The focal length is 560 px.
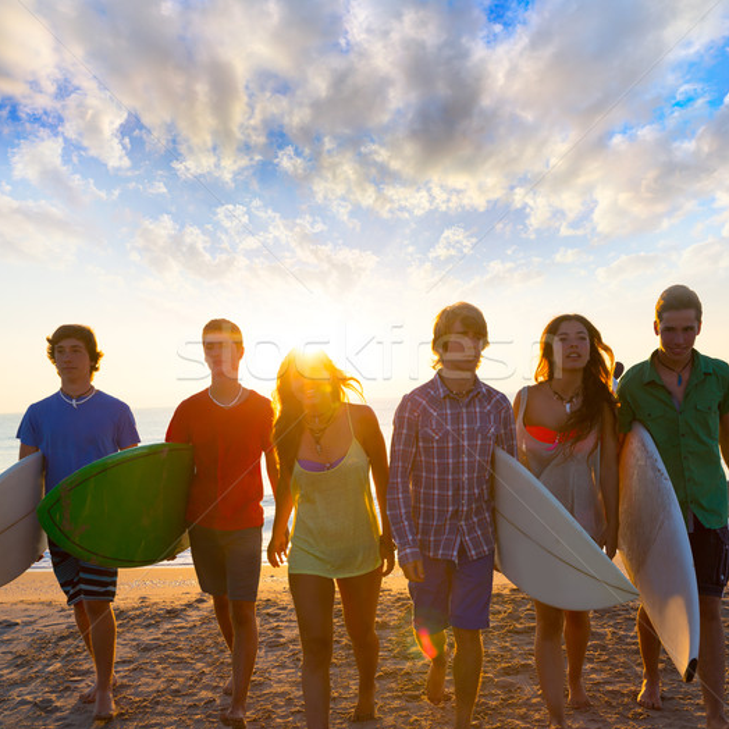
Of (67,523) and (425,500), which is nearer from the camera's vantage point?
(425,500)

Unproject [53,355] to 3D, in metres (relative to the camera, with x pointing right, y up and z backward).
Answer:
(-1.56, 0.04, -2.81)

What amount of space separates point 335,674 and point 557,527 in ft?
5.05

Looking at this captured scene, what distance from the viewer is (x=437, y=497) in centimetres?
218

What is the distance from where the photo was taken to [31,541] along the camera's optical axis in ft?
9.76

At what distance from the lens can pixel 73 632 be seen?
3769 millimetres

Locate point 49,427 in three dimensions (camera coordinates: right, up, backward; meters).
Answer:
(-1.55, -0.31, -2.75)

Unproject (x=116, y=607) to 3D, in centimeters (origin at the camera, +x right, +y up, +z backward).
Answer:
(-192, -188, -438)

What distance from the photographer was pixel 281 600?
4435 mm

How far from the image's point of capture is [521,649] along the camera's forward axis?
3.32 meters

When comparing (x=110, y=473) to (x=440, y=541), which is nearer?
(x=440, y=541)

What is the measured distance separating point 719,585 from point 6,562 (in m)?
3.41

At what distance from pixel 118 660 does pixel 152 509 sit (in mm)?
1257

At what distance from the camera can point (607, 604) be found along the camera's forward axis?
2.22 m

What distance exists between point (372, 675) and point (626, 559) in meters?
1.32

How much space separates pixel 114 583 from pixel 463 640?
1698mm

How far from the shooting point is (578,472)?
2.38 metres

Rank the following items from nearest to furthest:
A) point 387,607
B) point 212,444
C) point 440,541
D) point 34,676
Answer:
point 440,541, point 212,444, point 34,676, point 387,607

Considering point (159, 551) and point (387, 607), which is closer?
point (159, 551)

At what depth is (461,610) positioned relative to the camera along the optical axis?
6.95ft

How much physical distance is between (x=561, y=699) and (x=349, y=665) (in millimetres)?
1206

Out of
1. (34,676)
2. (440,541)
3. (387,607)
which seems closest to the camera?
(440,541)

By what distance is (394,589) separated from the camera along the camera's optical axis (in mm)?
4741
